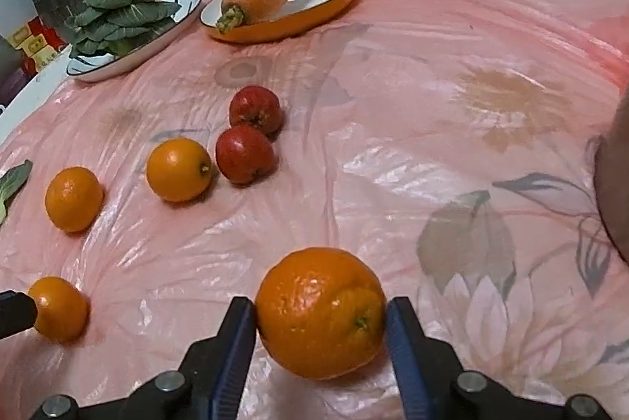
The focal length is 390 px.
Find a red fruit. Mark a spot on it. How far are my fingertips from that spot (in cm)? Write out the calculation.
Where the fingertips would meet: pixel (323, 312), depth ≈ 12.9 cm
Red fruit: pixel (243, 154), depth ≈ 21.4 cm
Ahead = object depth - fingertip depth = 21.4 - 12.9 = 8.5 cm
Right of the fingertips ≈ -4.3 cm
Down from the fingertips ≈ -6.4 cm
Total distance = √(ahead² + right² + down²) = √(8.5² + (-4.3)² + (-6.4)²) = 11.5 cm
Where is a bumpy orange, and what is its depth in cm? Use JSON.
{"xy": [322, 304], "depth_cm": 11.2}
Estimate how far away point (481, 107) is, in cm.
21.9
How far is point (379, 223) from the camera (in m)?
0.182
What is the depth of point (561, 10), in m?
0.255
